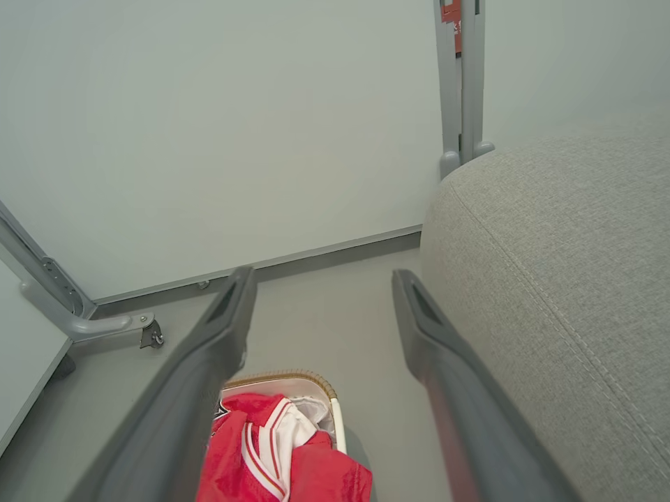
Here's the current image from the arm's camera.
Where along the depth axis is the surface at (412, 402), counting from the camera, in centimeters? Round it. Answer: 56cm
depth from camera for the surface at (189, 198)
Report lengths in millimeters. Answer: 726mm
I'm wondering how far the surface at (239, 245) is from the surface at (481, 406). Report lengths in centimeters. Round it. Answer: 78cm
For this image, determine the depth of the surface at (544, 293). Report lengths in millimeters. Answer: 273mm
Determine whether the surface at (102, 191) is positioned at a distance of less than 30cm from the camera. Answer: no
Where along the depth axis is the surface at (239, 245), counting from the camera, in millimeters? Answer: 807mm
